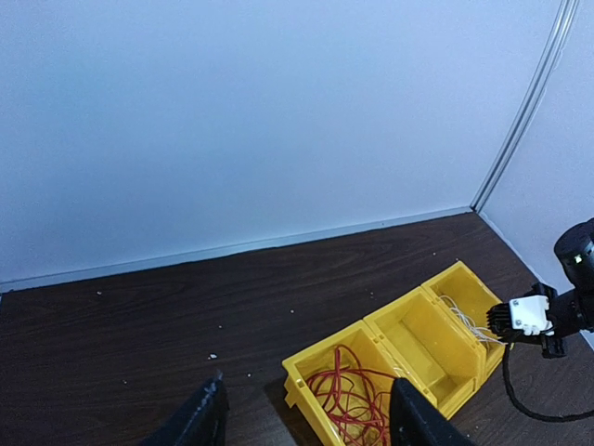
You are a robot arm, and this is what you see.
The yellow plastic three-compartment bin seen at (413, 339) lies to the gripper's right.
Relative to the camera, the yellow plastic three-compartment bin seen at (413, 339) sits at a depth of 455 mm.
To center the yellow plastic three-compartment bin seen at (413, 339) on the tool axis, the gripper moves 168 mm to the right and 255 mm down.
